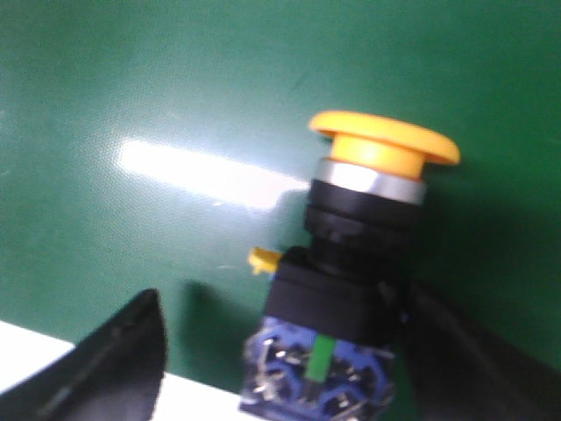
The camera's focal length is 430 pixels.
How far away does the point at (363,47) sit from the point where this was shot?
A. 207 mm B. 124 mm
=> B
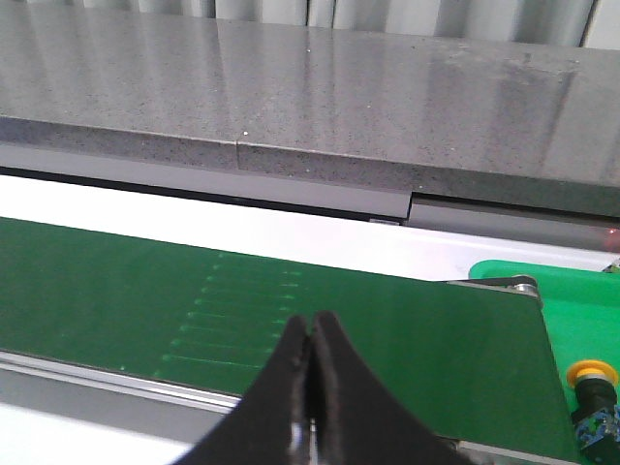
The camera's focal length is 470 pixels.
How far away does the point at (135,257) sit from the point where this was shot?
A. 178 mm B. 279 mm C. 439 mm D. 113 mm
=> C
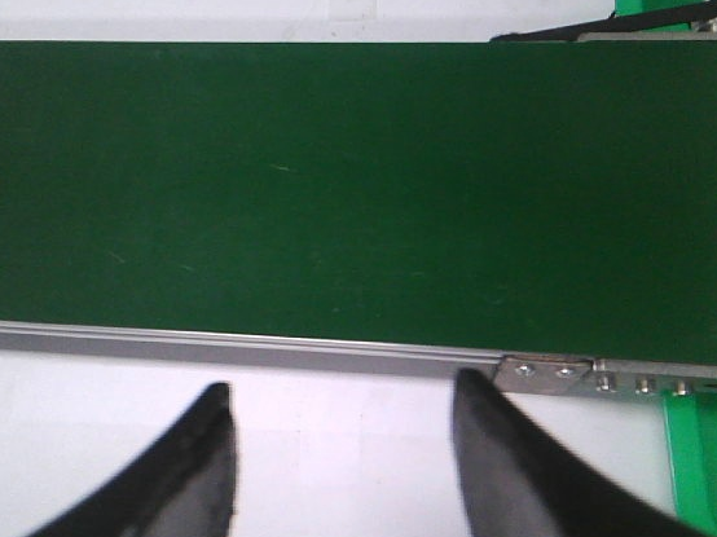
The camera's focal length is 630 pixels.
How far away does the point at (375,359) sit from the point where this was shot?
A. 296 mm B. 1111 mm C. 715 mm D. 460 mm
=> A
